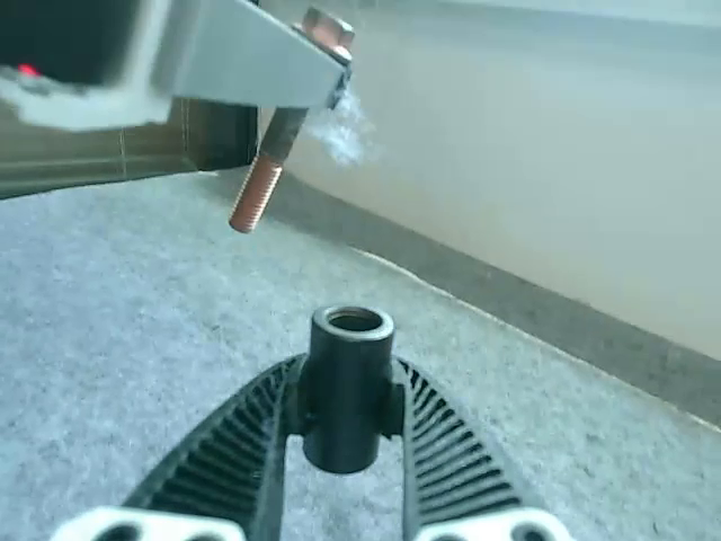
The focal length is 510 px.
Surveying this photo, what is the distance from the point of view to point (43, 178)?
61.7 centimetres

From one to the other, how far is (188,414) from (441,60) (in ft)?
1.389

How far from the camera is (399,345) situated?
1.282 ft

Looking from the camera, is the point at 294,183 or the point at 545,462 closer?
the point at 545,462

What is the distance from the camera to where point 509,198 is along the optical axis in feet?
1.705

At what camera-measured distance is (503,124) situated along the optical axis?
50.4 centimetres

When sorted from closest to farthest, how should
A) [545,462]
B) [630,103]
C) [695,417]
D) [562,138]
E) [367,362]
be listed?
[367,362] → [545,462] → [695,417] → [630,103] → [562,138]

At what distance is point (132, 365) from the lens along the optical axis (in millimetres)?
338

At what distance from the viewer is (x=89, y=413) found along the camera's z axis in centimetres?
29.7

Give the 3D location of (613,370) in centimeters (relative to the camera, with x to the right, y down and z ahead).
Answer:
(18.5, 7.6, 39.4)

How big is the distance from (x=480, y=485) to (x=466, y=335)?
337mm

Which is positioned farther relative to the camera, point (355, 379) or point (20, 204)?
point (20, 204)

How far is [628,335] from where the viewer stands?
1.462ft

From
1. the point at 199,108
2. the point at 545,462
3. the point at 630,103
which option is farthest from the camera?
the point at 199,108

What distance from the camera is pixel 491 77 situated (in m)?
0.500

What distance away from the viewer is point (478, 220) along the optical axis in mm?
551

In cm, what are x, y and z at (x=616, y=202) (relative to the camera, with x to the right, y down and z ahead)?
(21.5, -6.1, 45.0)

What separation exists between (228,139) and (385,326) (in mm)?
693

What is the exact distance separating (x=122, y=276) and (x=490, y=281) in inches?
13.47

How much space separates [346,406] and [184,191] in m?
0.597

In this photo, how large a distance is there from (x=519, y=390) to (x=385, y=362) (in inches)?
10.63

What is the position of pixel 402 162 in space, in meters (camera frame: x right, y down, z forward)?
(0.035, -0.129, 0.602)
